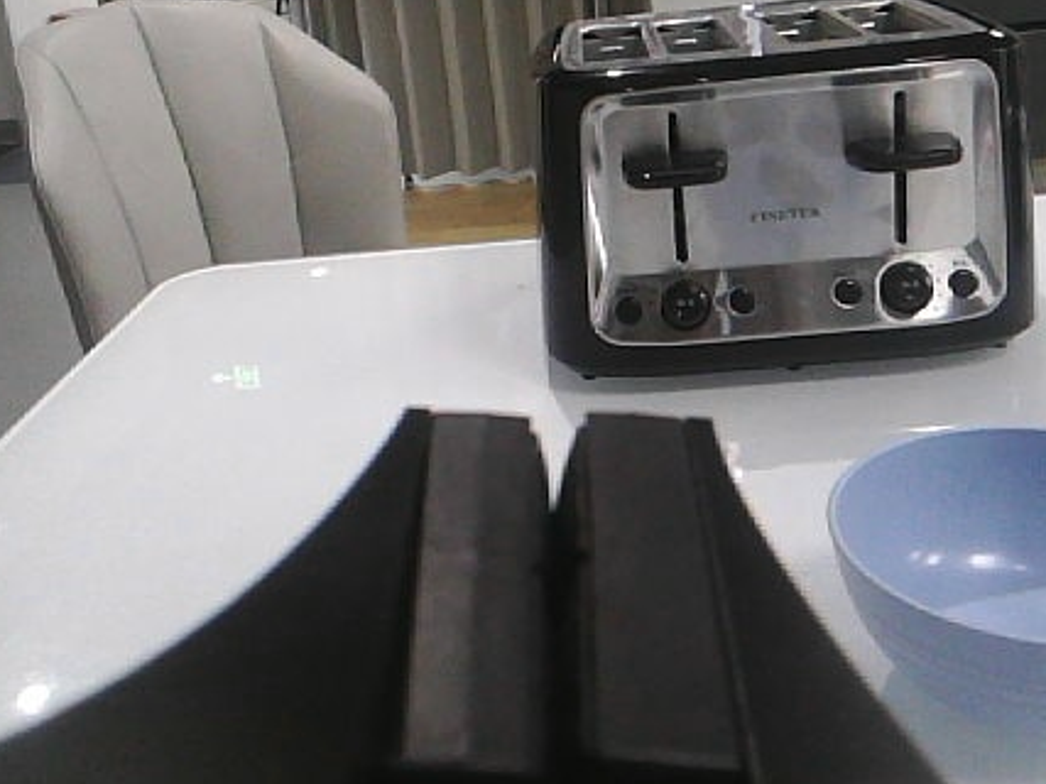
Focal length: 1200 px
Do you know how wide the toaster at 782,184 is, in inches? 10.0
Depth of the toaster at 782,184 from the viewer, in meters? 0.623
